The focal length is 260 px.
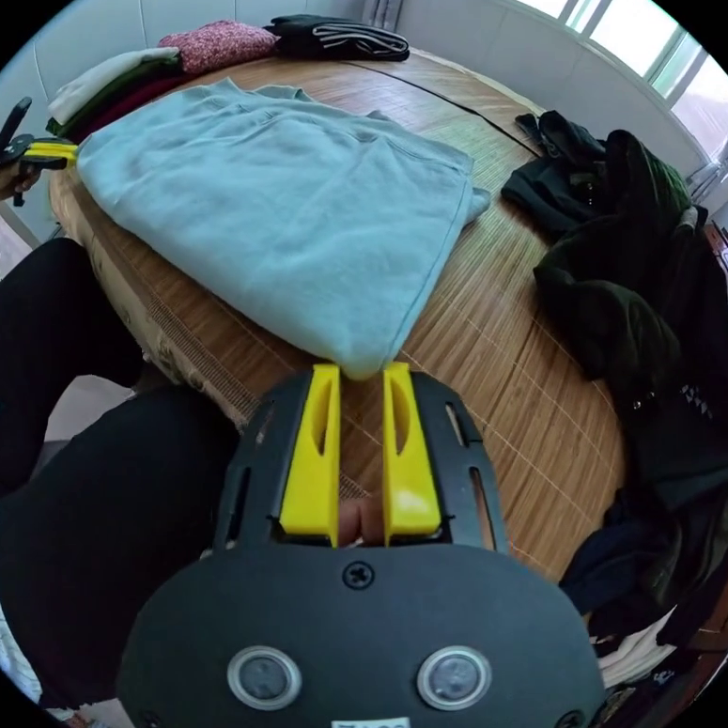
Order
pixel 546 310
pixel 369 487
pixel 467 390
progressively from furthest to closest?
1. pixel 546 310
2. pixel 467 390
3. pixel 369 487

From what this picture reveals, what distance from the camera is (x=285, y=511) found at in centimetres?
6.1

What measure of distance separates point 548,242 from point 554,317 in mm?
138

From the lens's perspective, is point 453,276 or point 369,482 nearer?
point 369,482

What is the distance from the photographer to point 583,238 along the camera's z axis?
23.2 centimetres

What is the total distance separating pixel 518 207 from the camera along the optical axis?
0.294 m

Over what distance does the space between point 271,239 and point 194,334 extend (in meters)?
0.089

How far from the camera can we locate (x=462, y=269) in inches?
9.08

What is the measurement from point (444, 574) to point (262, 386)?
15.4 centimetres

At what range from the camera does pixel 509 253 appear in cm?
25.5

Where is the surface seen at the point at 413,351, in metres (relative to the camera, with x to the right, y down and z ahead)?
(0.037, -0.009, 0.192)

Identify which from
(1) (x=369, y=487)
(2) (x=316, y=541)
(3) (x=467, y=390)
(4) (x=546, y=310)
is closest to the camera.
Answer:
(2) (x=316, y=541)

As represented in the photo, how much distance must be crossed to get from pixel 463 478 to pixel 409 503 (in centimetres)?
1.8

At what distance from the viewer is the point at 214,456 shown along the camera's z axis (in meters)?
0.166

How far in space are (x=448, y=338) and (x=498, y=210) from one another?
0.717 feet

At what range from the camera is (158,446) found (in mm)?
144

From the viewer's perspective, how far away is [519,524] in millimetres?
160

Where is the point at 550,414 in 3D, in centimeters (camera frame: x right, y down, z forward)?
(16.8, 4.3, 19.7)

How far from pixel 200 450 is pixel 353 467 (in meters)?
0.111

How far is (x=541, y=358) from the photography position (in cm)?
21.5

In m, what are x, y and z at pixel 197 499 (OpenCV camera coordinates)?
(-0.120, 0.095, 0.149)

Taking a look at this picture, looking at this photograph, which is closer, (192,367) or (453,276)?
(192,367)

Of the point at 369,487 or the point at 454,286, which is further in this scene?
the point at 454,286
